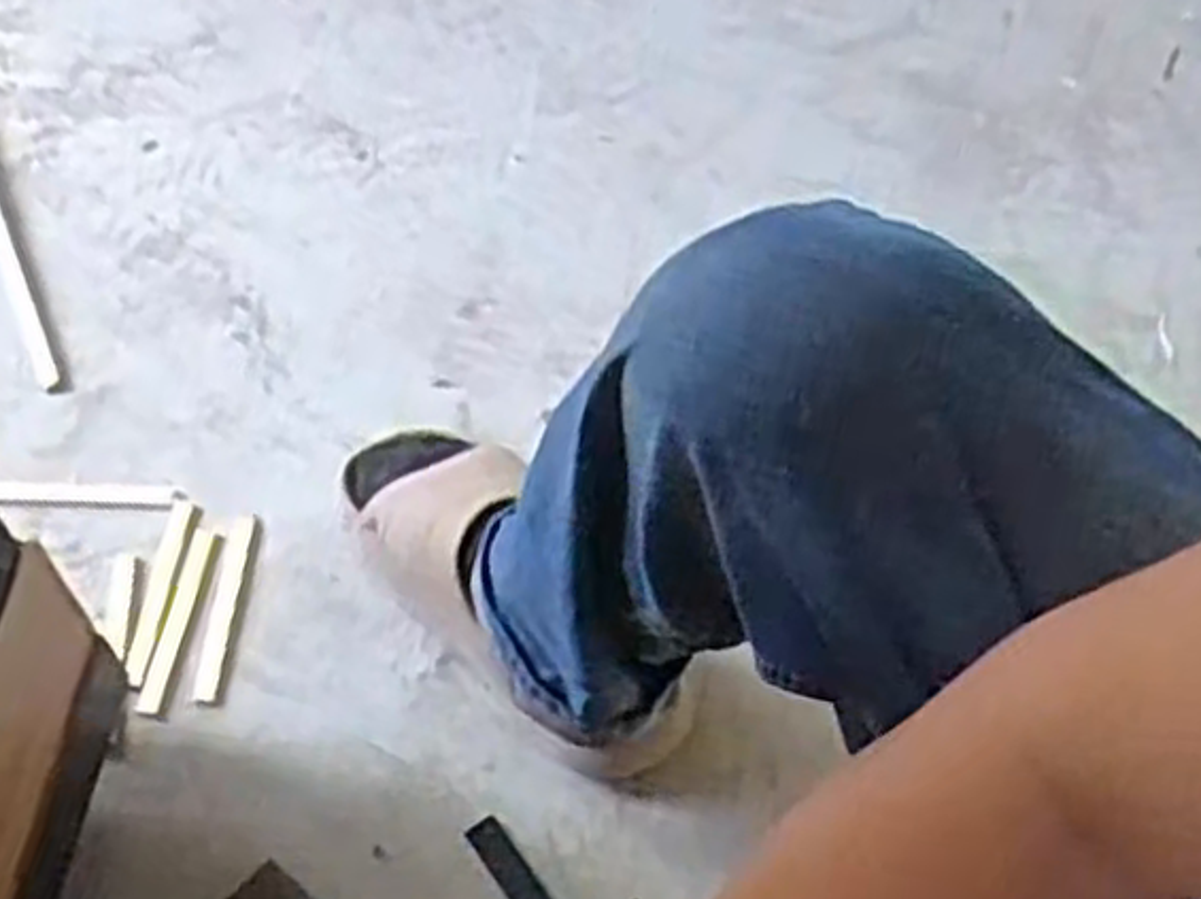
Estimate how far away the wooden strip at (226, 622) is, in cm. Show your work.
Edge pixels: (247, 514), (204, 705)
Real size ≈ 12.8 cm
Size in pixels = √((247 − 204)² + (705 − 514)²) = 196 px
Focal length ≈ 1410 px
Distance from the camera = focal length × real size / size in pixels = 1410 × 12.8 / 196 = 92.1 cm
